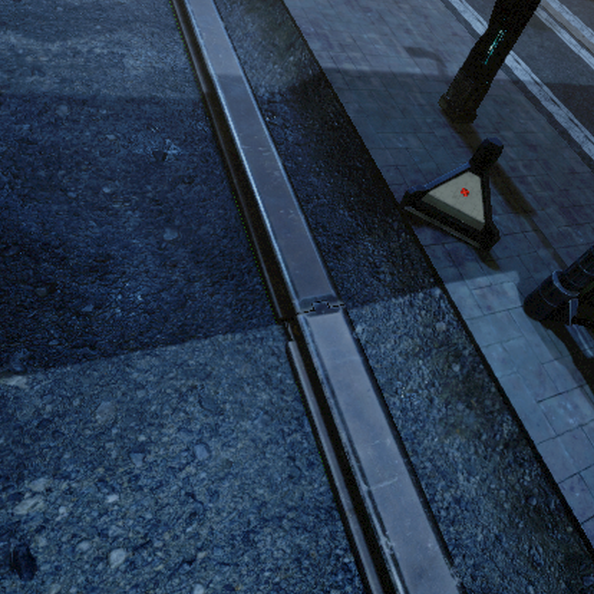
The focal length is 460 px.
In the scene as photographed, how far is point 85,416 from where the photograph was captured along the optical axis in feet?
17.9

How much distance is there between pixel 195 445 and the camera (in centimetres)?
552

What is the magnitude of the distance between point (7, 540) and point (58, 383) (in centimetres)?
151

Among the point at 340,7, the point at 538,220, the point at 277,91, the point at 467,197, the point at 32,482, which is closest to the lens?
the point at 32,482

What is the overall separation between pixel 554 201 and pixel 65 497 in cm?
839

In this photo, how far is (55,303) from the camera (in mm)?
6094

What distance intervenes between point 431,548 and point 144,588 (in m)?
2.78

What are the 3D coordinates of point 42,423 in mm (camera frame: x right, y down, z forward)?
(-2671, 1320, 5349)

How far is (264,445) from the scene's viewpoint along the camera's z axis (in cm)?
567

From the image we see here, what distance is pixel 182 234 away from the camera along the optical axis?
7061 mm

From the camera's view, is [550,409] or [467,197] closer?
[550,409]

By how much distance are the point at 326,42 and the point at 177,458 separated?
8.14m

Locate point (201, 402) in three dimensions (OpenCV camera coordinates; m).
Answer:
(-1.11, 1.24, 5.79)

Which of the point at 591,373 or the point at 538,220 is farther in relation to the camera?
the point at 538,220

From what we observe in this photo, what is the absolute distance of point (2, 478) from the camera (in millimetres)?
5028

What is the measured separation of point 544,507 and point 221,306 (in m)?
4.63

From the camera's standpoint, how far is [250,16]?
10.3m

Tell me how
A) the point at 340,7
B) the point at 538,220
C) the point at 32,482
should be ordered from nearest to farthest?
the point at 32,482 → the point at 538,220 → the point at 340,7

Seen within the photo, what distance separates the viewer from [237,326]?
21.1ft

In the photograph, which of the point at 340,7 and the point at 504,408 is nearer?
the point at 504,408

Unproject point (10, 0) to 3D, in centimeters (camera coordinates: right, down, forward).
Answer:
(-556, -584, 921)

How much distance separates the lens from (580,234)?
7.47m

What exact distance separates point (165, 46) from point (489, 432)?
947cm
